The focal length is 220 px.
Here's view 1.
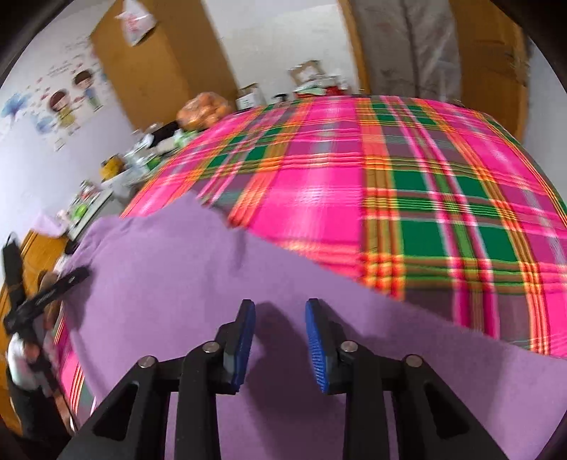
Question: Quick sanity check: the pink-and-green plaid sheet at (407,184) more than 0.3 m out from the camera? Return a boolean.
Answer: false

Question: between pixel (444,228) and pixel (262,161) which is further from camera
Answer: pixel (262,161)

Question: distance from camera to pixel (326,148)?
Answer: 0.243 m

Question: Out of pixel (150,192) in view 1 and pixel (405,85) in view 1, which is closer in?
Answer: pixel (150,192) in view 1

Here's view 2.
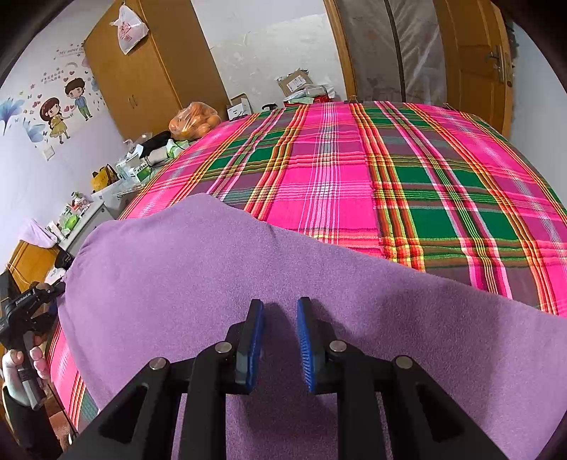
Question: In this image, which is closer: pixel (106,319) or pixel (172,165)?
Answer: pixel (106,319)

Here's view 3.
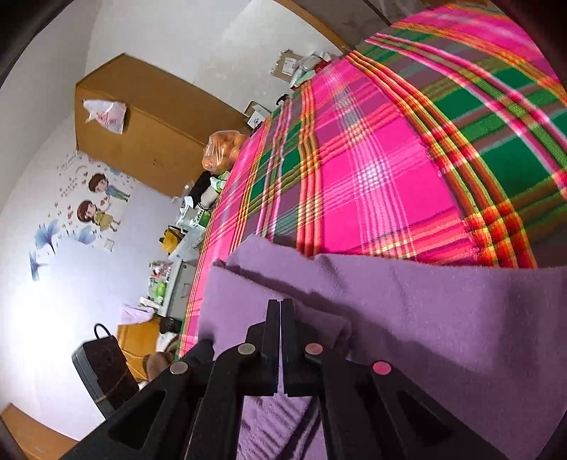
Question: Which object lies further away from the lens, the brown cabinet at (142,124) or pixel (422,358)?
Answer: the brown cabinet at (142,124)

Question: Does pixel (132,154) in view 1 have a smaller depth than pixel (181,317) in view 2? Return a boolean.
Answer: false

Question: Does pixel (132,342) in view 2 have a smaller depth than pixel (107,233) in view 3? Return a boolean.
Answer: true

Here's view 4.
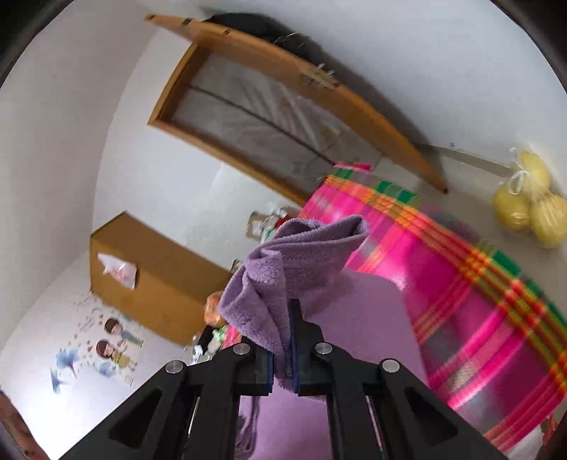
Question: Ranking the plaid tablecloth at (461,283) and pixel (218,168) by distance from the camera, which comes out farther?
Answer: pixel (218,168)

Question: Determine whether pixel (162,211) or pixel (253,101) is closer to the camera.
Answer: pixel (253,101)

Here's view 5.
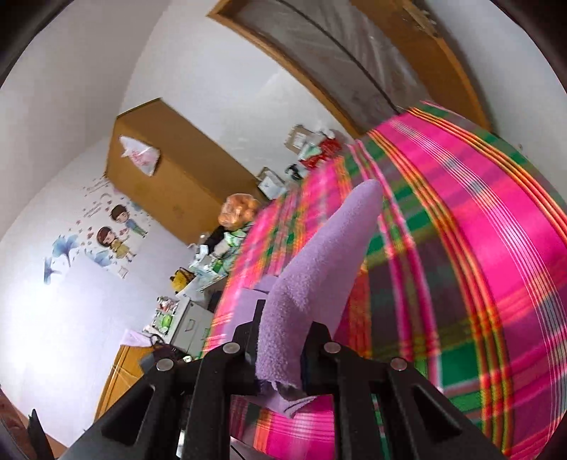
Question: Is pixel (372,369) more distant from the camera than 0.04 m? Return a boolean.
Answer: true

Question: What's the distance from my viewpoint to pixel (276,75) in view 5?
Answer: 1.258 m

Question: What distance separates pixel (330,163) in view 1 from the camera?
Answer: 0.219 m

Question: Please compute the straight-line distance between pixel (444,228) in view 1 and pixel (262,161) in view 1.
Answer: 0.221 m

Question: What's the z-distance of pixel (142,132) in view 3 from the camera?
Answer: 1.112 m

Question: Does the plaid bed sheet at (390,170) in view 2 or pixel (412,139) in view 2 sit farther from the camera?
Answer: pixel (412,139) in view 2

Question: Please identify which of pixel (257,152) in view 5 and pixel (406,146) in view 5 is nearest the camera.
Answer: pixel (406,146) in view 5

